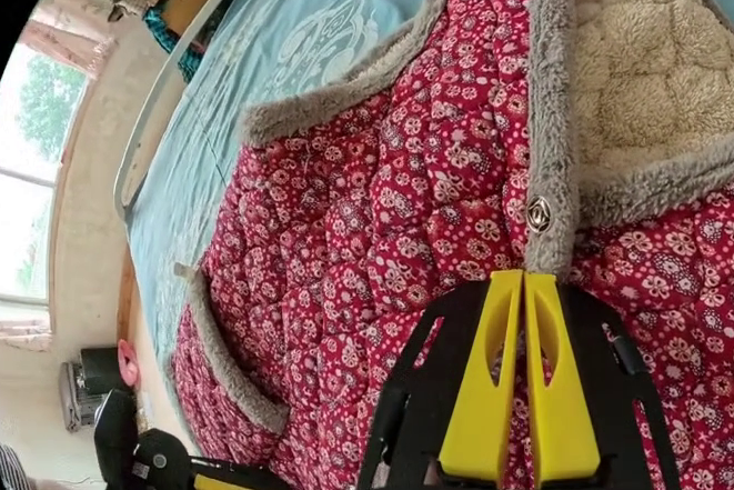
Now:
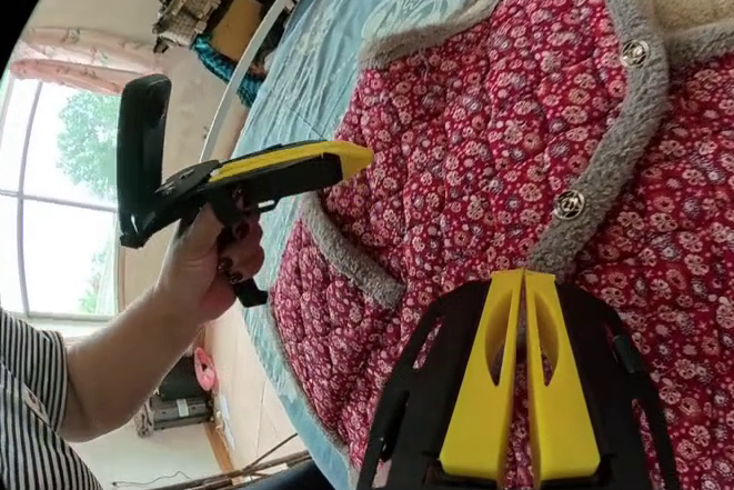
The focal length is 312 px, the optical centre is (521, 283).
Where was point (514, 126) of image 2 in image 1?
[396, 271]
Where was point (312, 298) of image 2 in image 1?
[205, 393]
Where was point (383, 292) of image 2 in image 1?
[264, 417]
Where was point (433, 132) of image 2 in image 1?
[313, 241]
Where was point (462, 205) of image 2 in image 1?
[338, 345]
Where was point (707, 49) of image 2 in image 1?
[650, 202]
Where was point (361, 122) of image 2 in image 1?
[239, 206]
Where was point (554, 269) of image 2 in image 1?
hidden
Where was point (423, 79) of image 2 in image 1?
[303, 169]
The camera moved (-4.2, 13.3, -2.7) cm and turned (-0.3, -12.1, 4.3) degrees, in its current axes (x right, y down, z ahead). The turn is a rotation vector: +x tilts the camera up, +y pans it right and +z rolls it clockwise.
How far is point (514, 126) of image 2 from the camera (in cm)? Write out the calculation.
Match in image 1: (396, 271)
Lens distortion: too large to triangulate
Estimated depth ~ 25.8 cm
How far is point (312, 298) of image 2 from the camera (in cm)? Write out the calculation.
Match in image 1: (205, 393)
Lens distortion: too large to triangulate
Estimated depth ~ 33.6 cm
